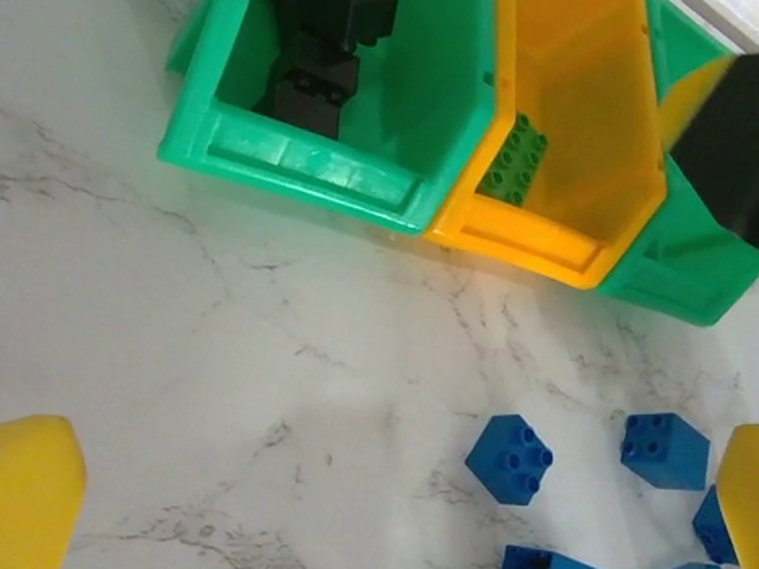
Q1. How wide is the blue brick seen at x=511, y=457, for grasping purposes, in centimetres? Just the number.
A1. 3.6

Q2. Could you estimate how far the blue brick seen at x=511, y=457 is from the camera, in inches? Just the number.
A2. 12.1

